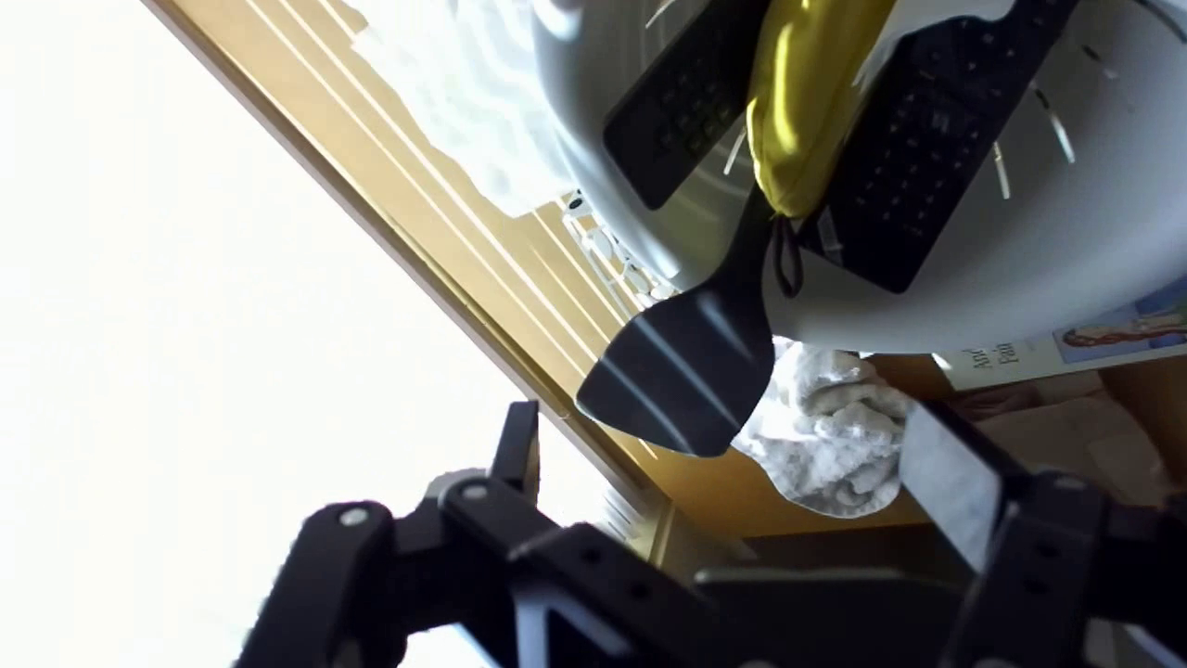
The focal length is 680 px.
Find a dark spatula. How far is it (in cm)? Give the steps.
Position in the image: (673, 386)
Opposite edges: (667, 298), (770, 371)
Size in the image = √((770 - 667)² + (371 - 298)²) = 126 px
Physical size ≈ 6.1 cm
Distance from the camera = focal length × physical size / size in the image = 680 × 6.1 / 126 = 32.9 cm
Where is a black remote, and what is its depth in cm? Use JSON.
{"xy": [682, 105], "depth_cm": 27.4}
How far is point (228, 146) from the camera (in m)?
0.54
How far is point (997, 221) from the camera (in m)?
0.32
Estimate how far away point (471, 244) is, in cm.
58.3
